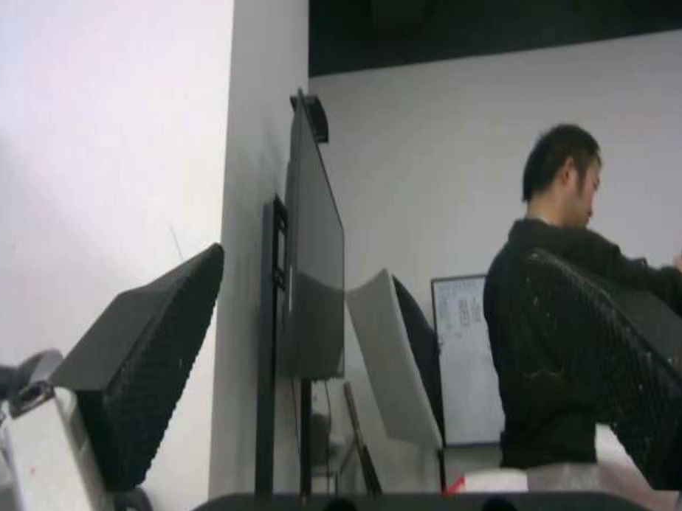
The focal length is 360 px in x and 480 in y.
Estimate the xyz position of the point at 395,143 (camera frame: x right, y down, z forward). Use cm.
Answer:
(49.4, -75.8, 325.5)

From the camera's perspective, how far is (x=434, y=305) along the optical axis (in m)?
2.678

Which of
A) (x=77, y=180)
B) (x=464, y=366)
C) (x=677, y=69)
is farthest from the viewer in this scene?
(x=677, y=69)

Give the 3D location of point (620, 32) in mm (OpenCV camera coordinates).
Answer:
(2443, -1464, 3101)

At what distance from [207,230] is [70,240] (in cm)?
40.2

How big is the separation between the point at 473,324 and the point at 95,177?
234.1cm

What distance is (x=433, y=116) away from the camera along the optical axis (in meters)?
3.240

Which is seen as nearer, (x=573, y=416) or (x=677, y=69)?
(x=573, y=416)

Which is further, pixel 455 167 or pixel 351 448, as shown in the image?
pixel 455 167

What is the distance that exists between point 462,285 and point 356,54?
6.384 ft

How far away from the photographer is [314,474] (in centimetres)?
184.9

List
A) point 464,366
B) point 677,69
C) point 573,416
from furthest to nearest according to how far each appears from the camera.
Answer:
point 677,69 → point 464,366 → point 573,416

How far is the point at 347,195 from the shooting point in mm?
3248

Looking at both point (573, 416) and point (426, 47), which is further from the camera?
point (426, 47)

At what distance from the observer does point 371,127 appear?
3328 millimetres

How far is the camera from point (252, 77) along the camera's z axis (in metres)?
1.217

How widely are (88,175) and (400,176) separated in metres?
2.522

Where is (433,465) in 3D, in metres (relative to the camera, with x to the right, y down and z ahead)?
(0.700, 1.192, 2.673)

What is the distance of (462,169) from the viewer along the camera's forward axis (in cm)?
309.6

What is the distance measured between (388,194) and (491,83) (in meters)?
1.191

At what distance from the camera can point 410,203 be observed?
10.246ft

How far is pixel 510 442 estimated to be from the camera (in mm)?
1028

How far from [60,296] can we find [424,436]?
4.839 feet
